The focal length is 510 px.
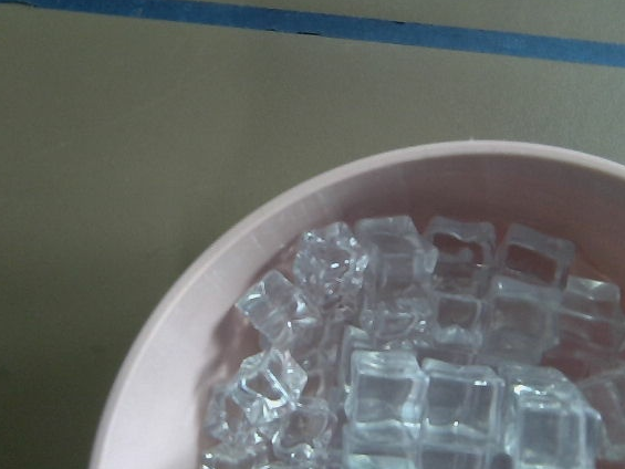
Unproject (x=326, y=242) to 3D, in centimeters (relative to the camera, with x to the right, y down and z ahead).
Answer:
(0.5, 0.3, 17.0)

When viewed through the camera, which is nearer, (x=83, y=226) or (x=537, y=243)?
(x=537, y=243)

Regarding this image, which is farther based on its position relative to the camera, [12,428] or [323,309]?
[12,428]

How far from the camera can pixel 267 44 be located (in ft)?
0.747

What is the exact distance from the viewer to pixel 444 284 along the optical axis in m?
0.175

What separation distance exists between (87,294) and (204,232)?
2.34 inches

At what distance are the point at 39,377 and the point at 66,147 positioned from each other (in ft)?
0.342

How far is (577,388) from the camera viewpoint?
16.5 cm

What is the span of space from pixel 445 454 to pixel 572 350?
0.055 metres

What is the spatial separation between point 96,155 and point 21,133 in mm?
36

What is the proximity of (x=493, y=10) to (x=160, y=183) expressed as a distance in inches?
6.53

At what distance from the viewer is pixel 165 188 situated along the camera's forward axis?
0.231 meters

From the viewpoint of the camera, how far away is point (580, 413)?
15.8 centimetres

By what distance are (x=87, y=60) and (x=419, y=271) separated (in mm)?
176

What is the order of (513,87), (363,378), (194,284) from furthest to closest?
(513,87), (363,378), (194,284)

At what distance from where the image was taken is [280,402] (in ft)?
0.584

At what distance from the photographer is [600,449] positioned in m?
0.167

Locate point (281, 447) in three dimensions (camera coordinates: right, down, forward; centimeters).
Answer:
(-1.1, 7.4, 17.8)

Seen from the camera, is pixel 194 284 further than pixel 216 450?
No

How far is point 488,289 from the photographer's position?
0.566 ft

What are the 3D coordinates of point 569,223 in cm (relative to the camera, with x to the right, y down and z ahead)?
(8.3, -0.3, 16.4)

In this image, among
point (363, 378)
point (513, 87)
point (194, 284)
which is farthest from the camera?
point (513, 87)

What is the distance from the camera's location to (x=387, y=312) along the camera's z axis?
0.573ft
